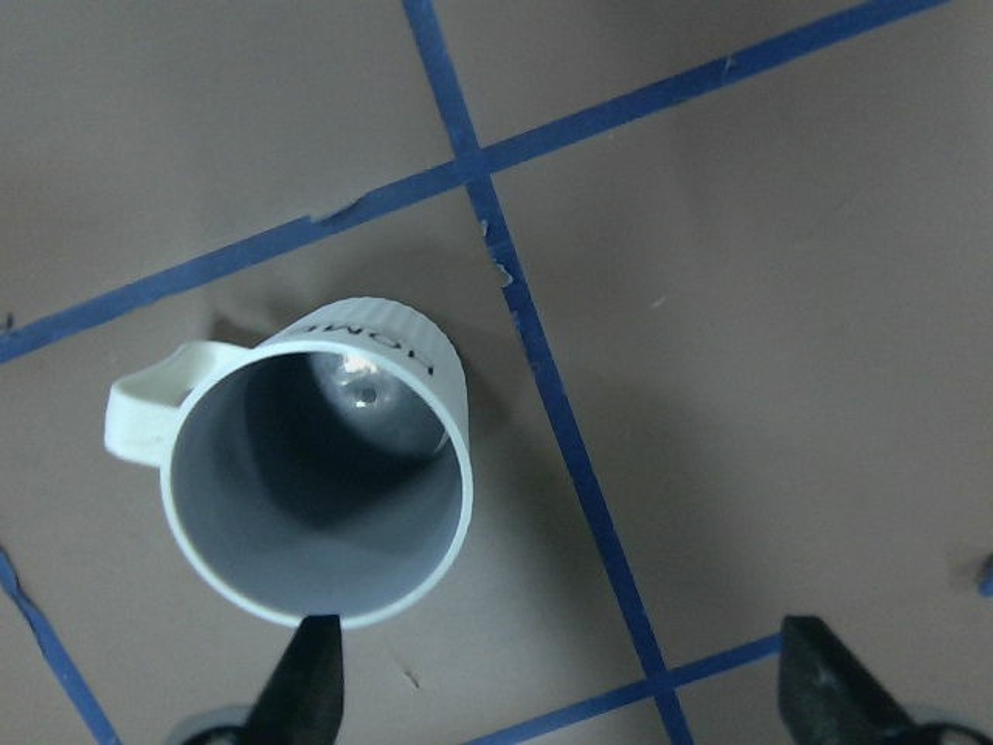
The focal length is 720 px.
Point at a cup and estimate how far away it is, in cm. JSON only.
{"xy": [307, 450], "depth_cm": 25.3}
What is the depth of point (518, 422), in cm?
25.8
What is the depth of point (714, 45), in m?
0.23
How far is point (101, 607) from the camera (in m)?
0.27
